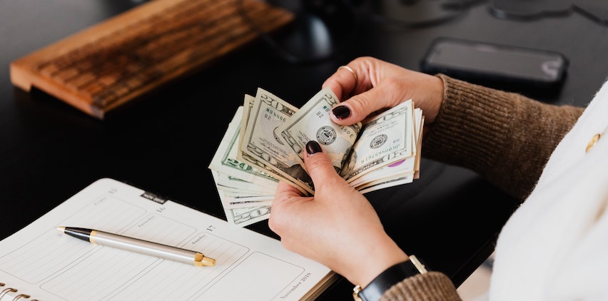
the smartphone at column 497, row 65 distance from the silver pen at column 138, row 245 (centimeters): 45.1
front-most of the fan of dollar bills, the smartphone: fan of dollar bills
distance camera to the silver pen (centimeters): 75.8
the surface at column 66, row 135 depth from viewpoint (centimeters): 96.4
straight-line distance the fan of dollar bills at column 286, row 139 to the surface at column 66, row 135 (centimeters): 28.1
